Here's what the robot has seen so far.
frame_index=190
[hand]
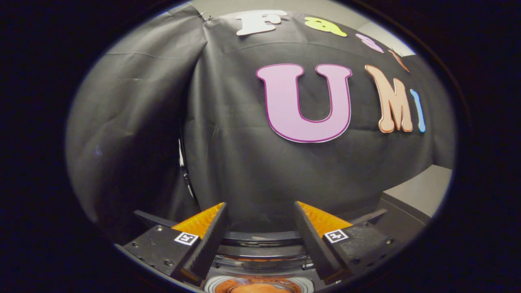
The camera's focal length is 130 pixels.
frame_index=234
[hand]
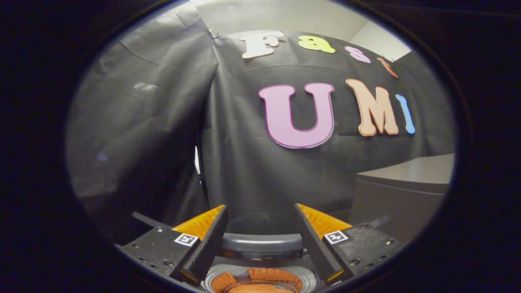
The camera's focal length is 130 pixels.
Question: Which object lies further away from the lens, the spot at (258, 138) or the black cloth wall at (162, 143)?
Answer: spot at (258, 138)

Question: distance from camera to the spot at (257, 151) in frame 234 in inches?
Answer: 20.0

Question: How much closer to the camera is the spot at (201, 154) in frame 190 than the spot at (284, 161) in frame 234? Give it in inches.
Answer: 7.3

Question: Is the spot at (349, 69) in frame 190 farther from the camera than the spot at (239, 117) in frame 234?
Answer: No.

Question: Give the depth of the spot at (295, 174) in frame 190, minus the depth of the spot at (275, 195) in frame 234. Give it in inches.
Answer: -3.1

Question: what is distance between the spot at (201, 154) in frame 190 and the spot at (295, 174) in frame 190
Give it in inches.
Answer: 11.2

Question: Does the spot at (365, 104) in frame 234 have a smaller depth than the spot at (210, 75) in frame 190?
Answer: No.

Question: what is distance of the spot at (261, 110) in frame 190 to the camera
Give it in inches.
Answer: 15.6

